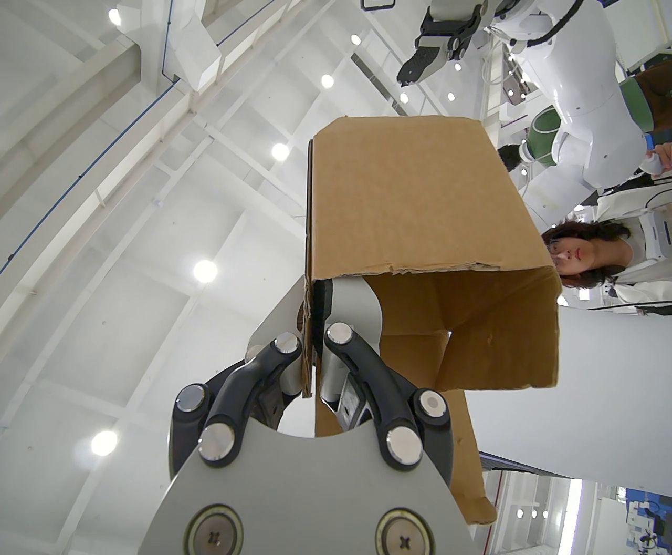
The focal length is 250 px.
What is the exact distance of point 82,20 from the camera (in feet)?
8.434

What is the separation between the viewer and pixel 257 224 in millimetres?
3604

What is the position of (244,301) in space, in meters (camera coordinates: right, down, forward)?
(-1.057, 0.447, 3.418)

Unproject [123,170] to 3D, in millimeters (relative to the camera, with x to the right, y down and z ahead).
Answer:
(-2251, -1112, 2787)

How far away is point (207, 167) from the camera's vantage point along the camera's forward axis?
3489 millimetres

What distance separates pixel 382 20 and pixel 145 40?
13.035 ft

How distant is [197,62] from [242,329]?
10.915 ft

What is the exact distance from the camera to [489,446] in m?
0.313

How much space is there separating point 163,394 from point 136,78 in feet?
13.244

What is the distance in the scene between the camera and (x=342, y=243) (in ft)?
0.305

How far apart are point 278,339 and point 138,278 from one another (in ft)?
11.929

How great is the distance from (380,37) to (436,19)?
5949mm

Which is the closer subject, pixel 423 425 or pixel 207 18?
pixel 423 425

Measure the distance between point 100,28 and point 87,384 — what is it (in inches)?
161.88

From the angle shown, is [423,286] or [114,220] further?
[114,220]

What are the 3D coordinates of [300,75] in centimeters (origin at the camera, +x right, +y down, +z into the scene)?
(-34.9, -311.8, 395.0)

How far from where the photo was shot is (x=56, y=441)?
2331 mm

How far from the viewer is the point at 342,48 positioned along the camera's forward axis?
4223 millimetres

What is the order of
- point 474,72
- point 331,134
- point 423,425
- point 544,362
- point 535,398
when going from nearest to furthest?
point 423,425 < point 544,362 < point 331,134 < point 535,398 < point 474,72

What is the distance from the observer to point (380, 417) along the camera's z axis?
0.063 m

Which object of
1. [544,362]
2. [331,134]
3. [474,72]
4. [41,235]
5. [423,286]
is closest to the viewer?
[544,362]

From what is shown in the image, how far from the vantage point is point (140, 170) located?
3.041 m
